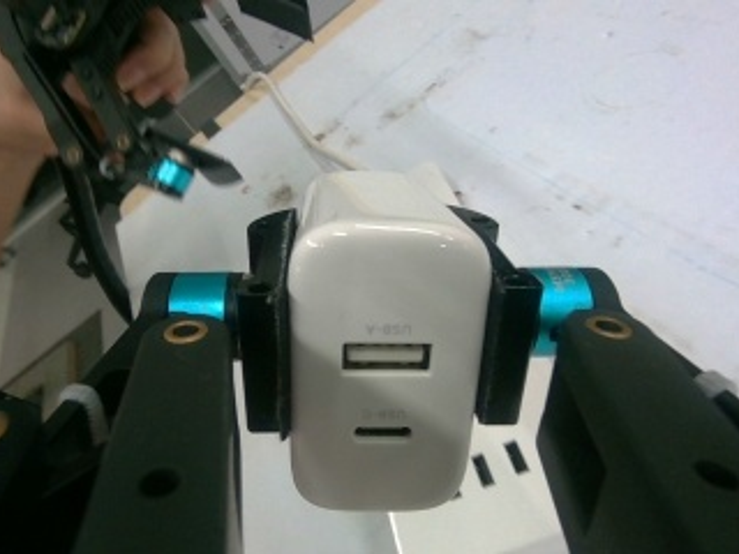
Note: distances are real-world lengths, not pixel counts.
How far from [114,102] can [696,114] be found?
0.974ft

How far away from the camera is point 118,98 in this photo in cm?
21.2

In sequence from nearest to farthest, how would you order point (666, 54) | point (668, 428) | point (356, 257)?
1. point (668, 428)
2. point (356, 257)
3. point (666, 54)

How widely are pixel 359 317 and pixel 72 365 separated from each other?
192.0 centimetres

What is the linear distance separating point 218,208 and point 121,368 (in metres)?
0.40

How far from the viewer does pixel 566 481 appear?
7.7 cm

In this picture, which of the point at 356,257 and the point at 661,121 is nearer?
the point at 356,257

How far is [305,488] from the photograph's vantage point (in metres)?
0.10

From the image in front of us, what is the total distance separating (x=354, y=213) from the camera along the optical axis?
0.284 ft

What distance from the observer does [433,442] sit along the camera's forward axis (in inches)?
3.73

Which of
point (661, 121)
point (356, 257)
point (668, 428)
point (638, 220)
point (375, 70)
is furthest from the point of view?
point (375, 70)

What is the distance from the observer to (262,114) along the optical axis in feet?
1.72

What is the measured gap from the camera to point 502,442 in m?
0.20

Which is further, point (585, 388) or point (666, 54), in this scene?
point (666, 54)

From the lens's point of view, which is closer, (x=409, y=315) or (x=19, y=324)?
(x=409, y=315)

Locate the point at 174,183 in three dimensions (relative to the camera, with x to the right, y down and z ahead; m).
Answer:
(-0.085, -0.041, 0.213)

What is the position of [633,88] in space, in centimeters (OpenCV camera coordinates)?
(15.8, -11.3, 31.5)

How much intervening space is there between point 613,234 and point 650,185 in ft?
0.11

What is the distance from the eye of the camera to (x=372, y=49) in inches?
19.32

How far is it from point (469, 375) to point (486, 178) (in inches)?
10.09

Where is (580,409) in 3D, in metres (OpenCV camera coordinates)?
(0.029, 0.019, 0.073)

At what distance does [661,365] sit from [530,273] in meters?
0.03

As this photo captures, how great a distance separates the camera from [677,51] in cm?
31.6
